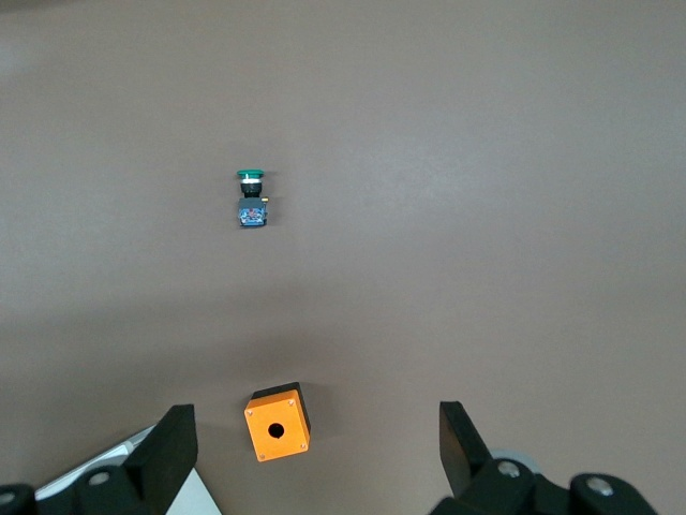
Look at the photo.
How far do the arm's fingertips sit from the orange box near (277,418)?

0.436 m from the fingertips.

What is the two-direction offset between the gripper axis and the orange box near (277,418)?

You'd move 0.079 m to the left and 0.202 m down.

